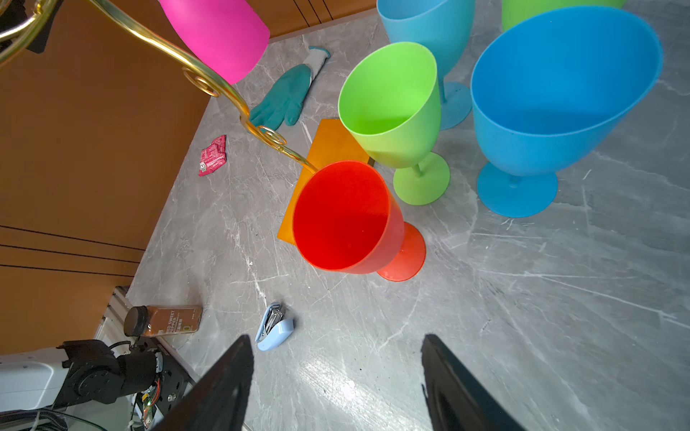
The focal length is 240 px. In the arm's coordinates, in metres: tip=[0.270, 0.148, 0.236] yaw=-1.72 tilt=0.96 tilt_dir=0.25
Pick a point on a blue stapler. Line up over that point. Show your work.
Blue stapler: pixel (276, 328)
Where the gripper would land: (429, 323)
Offset right in the image ~ -0.202 m
Offset up in the image ~ -0.006 m
Image right, in the arm's axes = (cos(yaw), sin(yaw)) = (cos(-1.72), sin(-1.72)) = (-0.149, -0.989)
Image up, in the arm's axes = (-sin(yaw), cos(yaw)) = (0.989, -0.149)
Move = offset right * image right + offset up * image up = -0.202 * (-0.149, -0.989) + (-0.006) * (0.989, -0.149) = (0.024, 0.201) m
New position = tip + move = (0.270, 0.148) + (0.024, 0.201) = (0.294, 0.349) m
Length of the move = sqrt(0.024**2 + 0.201**2) = 0.202 m
Lined up before moving (within 0.02 m)? 0.202 >= 0.02, so no
